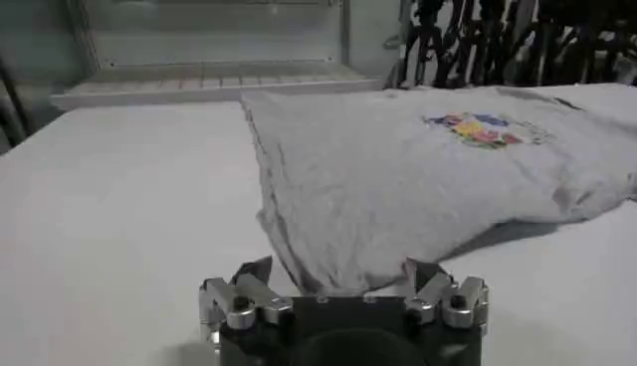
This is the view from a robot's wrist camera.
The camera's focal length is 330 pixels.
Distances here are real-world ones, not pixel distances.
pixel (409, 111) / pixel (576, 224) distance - 0.316 meters.
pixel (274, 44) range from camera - 1.262 meters.
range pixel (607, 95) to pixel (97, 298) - 0.946 meters.
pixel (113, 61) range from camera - 1.145 meters.
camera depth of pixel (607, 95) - 0.701 meters.
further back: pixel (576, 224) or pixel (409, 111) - Pixel (409, 111).
